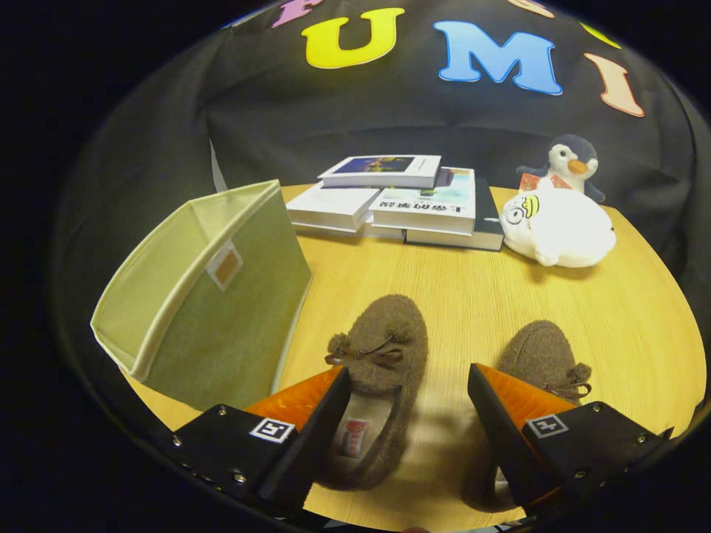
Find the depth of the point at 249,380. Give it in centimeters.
Roughly 20.0cm
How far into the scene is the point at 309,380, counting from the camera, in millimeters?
Roughly 125mm
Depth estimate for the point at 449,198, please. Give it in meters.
Roughly 0.370m
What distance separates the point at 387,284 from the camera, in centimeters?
Roughly 33.5cm
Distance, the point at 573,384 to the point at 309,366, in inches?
Roughly 10.5in
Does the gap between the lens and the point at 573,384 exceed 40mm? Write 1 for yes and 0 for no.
1
